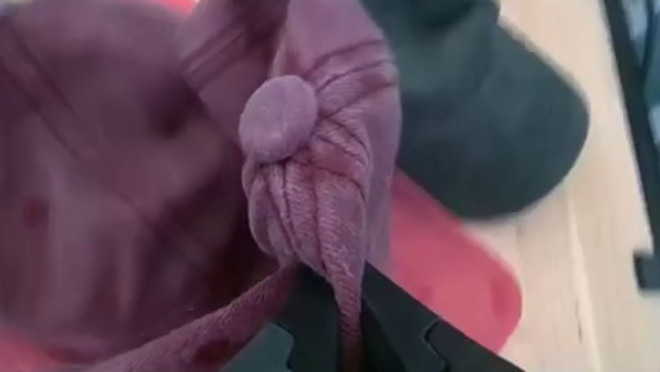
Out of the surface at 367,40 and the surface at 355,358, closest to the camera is the surface at 355,358.
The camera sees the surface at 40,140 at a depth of 17.2 centimeters.
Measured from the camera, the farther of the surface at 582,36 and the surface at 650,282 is the surface at 582,36.
